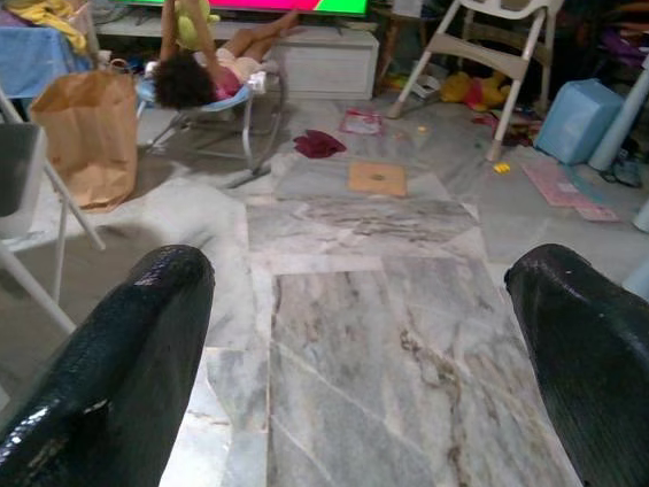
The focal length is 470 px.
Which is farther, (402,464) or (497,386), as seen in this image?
(497,386)

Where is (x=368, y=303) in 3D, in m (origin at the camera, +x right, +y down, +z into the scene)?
(0.110, 0.152, 1.179)

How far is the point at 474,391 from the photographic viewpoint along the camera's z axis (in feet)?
3.294

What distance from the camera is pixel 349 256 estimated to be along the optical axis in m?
1.318

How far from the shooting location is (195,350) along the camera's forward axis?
0.095 m

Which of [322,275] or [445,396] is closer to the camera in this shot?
[445,396]

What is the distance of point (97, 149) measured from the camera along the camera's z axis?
1.322 m

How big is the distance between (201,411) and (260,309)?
0.290 metres

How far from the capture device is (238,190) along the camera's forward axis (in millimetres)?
1532

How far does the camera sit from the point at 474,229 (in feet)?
4.838

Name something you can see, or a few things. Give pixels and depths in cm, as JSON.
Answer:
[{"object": "brown paper bag", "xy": [92, 133], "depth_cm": 128.6}]

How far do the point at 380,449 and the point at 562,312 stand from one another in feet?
2.925

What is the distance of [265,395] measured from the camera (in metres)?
0.955

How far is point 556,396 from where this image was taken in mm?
85

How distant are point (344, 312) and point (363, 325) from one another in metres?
0.059

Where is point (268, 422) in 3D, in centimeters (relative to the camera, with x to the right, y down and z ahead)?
(-11.0, 34.9, 91.0)

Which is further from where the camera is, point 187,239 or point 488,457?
point 187,239

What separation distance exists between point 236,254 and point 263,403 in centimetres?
47.0
